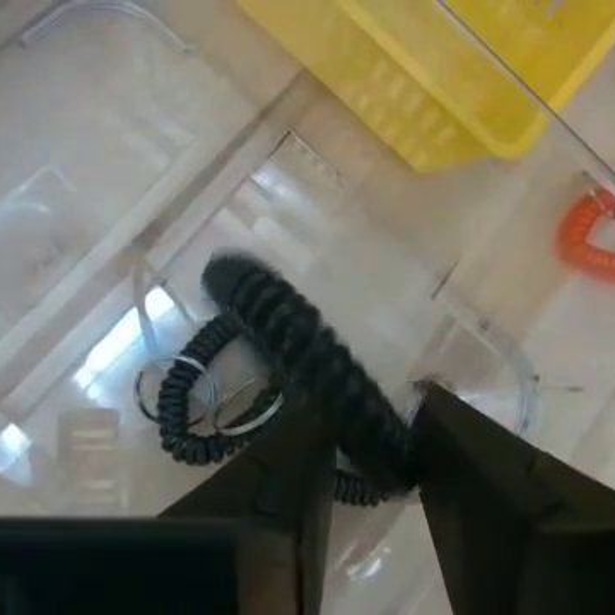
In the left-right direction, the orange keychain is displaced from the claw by 10 centimetres right.
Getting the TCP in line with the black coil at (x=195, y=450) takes 5 centimetres left and 4 centimetres down.
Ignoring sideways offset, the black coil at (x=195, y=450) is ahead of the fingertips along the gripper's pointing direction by 5 centimetres.
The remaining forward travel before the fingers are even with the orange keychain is 12 centimetres.
